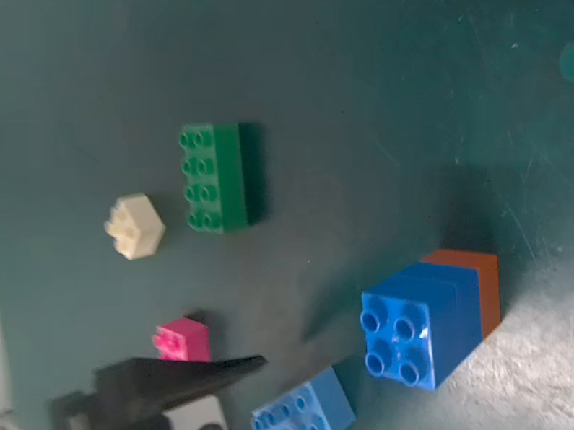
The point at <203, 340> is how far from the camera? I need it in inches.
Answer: approx. 16in
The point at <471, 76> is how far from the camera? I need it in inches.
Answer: approx. 8in
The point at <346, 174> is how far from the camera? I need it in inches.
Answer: approx. 11in
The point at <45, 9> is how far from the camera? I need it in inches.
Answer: approx. 20in
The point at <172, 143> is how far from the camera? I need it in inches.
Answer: approx. 16in
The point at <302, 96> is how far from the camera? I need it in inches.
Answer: approx. 11in
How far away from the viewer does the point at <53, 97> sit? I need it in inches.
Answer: approx. 21in
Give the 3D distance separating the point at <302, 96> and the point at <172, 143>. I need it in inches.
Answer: approx. 6in
